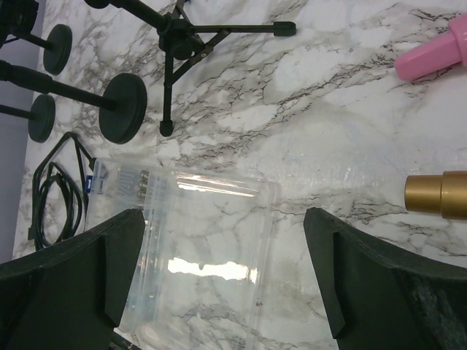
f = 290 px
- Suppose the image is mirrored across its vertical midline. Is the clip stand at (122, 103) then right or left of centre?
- right
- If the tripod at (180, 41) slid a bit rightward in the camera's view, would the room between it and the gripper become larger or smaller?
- smaller
